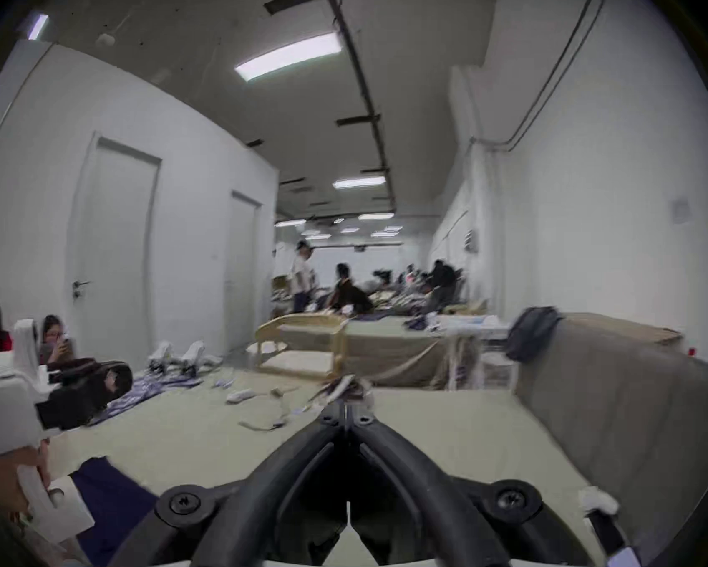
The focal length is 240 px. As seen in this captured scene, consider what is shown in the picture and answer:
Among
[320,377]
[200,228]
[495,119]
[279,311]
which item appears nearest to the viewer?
[320,377]

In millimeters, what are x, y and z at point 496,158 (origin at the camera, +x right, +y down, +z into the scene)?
(2402, -2146, 3222)

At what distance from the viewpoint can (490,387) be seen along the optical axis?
4.483 ft

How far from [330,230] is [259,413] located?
24.941ft

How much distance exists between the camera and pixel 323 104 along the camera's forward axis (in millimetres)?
4482

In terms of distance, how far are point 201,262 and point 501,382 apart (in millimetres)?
3226

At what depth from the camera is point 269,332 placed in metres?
1.576

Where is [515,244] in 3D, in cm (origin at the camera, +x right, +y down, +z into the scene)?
(250.4, -64.1, 312.9)

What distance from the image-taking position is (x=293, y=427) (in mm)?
691

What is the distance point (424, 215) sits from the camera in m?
7.348

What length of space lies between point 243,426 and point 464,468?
2.327ft

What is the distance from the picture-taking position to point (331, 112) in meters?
4.800

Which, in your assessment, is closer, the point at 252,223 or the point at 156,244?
the point at 156,244

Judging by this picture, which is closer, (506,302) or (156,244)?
(156,244)

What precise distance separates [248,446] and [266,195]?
4092 mm

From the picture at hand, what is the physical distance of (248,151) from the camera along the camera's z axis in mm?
3202

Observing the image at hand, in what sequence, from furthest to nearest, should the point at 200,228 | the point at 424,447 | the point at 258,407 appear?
the point at 200,228 > the point at 258,407 > the point at 424,447

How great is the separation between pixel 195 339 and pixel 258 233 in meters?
2.031

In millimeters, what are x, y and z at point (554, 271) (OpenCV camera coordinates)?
(2453, -196, 2235)

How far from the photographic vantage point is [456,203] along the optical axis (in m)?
5.062

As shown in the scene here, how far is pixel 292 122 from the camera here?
4992 mm

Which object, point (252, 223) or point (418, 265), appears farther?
point (418, 265)

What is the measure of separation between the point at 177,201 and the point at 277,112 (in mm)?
4024
